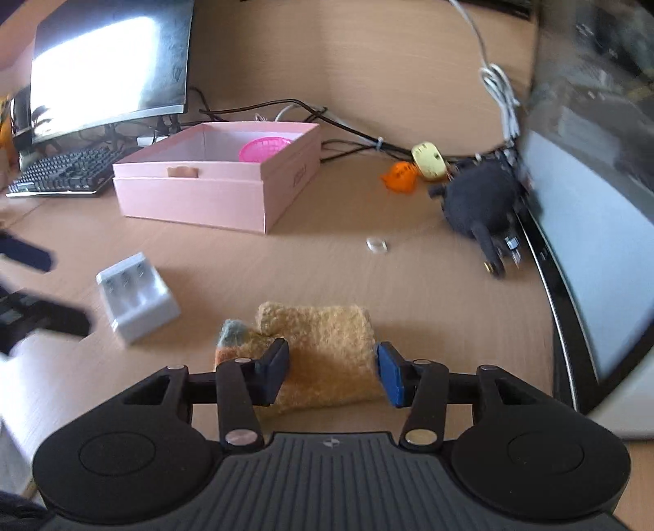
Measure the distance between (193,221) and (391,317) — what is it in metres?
0.215

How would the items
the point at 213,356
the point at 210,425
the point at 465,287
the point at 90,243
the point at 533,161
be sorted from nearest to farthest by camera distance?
the point at 210,425 → the point at 213,356 → the point at 465,287 → the point at 90,243 → the point at 533,161

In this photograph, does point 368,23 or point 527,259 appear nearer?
point 527,259

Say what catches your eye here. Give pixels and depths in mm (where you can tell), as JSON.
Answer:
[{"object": "pink box", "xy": [212, 192], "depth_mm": 262}, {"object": "desk", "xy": [409, 286], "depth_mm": 235}, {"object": "tan knit pouch", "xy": [322, 351], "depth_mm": 142}, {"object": "pink strainer", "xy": [263, 149]}]

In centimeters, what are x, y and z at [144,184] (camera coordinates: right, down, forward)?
(-19.9, -9.6, 27.3)

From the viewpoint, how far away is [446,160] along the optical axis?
0.426m

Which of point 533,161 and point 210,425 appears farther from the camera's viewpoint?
point 533,161

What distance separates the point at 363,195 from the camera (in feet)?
1.189

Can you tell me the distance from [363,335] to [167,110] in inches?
19.83

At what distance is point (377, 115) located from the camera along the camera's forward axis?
0.448 metres

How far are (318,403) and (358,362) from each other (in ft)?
0.097

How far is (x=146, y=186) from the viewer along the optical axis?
272 millimetres

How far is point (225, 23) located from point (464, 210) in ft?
1.799

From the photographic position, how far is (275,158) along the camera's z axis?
0.263 m

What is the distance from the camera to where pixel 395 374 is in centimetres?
10.1

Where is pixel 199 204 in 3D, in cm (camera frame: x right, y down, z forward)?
(-12.8, -6.8, 27.3)

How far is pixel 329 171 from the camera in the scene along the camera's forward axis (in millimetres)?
422

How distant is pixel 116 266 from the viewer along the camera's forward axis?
0.204 m
